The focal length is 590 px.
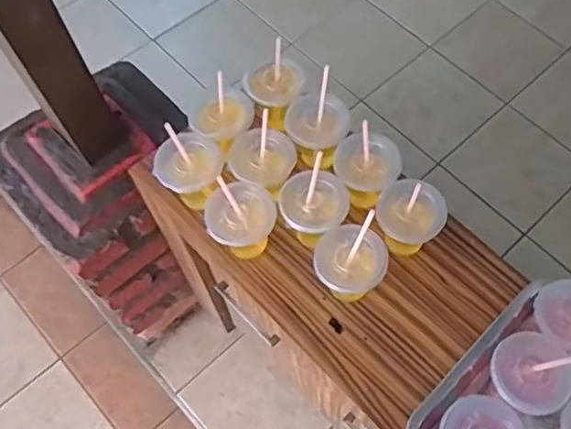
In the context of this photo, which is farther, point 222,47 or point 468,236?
point 222,47

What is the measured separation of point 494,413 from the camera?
24.88 inches

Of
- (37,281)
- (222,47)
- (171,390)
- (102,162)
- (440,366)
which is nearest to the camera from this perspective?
(440,366)

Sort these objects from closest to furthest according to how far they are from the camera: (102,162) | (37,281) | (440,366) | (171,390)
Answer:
(440,366) → (102,162) → (171,390) → (37,281)

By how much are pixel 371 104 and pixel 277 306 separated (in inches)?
39.44

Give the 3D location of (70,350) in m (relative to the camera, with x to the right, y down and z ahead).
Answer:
(-0.527, 0.337, 1.514)

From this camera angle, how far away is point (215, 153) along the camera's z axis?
82.2 cm

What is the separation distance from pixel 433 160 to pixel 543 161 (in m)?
0.300

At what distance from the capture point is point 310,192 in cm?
77.7

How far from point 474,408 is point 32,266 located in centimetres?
131.9

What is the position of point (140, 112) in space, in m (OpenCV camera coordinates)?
(-0.269, -0.190, 1.150)

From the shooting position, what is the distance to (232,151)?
0.832 m

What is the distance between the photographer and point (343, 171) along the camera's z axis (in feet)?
2.679

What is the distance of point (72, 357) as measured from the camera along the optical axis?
1507 millimetres

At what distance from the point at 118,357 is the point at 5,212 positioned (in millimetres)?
529

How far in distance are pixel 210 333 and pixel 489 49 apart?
115.1cm

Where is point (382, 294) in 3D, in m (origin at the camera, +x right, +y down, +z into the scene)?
(0.135, 0.112, 0.817)

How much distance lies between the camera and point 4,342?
1.540 m

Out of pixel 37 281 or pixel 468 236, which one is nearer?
pixel 468 236

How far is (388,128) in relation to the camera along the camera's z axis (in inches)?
64.49

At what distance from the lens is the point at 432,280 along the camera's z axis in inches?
32.14

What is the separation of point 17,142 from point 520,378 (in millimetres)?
911
